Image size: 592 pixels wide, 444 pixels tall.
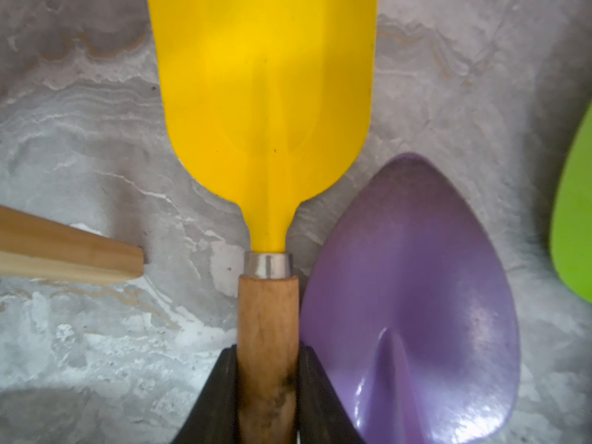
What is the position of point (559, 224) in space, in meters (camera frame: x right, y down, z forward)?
(0.084, 0.001, 0.090)

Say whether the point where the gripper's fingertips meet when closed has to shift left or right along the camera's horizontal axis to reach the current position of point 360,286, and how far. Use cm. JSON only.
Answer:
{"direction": "right", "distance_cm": 3.3}

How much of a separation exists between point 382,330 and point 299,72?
92 millimetres

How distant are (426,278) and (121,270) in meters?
0.111

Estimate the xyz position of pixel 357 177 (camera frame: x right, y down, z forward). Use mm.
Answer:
(23, -16, 97)

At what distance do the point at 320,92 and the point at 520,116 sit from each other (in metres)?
0.070

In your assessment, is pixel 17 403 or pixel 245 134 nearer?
pixel 245 134

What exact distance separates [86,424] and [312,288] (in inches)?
4.85

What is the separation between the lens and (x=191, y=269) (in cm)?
10.0

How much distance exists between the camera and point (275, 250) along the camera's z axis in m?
0.085

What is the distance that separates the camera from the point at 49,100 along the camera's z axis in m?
0.094

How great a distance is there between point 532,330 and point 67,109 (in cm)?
19.9

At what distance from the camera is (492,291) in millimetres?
95

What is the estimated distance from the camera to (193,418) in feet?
0.197

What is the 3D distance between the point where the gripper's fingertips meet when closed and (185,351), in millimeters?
38

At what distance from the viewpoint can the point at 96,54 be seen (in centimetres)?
9.2

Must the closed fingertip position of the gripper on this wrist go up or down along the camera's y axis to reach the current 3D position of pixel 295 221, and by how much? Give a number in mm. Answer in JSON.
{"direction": "up", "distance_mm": 50}

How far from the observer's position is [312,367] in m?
0.080

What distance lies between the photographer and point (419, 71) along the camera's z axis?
0.308 feet

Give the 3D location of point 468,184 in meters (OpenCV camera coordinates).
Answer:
(0.061, -0.013, 0.097)

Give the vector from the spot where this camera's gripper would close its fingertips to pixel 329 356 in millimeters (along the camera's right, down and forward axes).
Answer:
(22, -2, 1)

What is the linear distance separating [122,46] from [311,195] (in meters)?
0.095

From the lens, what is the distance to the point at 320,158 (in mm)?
89
